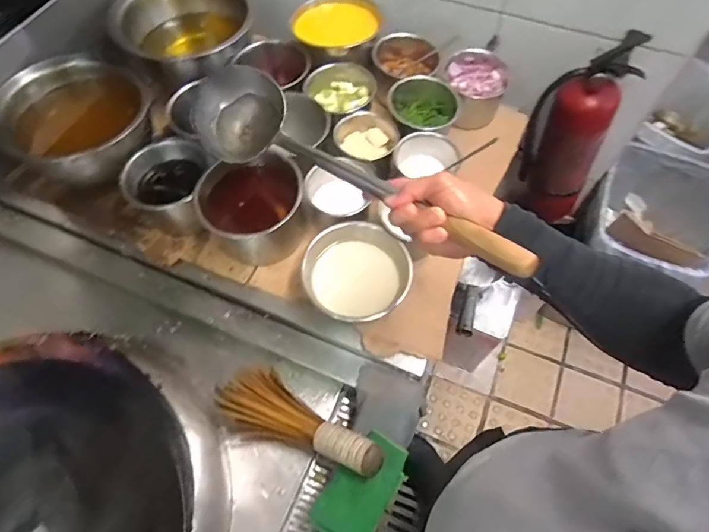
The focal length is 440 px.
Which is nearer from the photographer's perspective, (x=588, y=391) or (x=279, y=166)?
(x=279, y=166)

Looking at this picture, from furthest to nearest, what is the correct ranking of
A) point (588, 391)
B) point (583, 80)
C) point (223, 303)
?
point (588, 391), point (583, 80), point (223, 303)

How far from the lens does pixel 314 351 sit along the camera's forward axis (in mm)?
752

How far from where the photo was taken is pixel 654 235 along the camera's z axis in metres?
1.039

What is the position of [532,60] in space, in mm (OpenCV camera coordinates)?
(425, -490, 1059)

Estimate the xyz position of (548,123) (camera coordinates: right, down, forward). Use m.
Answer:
(0.470, -0.344, 1.073)

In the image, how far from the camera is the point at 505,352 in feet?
4.969

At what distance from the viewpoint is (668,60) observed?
0.892 m

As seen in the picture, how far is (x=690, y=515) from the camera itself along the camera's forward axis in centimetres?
23.0

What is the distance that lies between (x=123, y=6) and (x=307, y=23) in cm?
35.3

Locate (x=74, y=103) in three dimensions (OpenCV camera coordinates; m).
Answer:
(-0.588, -0.343, 0.931)

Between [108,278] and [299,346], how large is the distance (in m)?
0.380

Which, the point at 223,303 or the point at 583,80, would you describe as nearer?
the point at 223,303

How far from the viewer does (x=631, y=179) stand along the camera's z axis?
119.6cm

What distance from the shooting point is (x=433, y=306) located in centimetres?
71.4

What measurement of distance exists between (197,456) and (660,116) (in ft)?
5.204

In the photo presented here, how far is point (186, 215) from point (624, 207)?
124.2 cm

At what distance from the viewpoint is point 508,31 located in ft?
3.296

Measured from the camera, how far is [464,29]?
104.5 centimetres

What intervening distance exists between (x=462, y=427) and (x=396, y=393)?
76.3 centimetres

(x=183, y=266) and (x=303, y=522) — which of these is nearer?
(x=303, y=522)

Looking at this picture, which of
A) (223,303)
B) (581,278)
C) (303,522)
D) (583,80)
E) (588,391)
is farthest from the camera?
(588,391)

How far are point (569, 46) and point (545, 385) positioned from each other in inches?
39.88
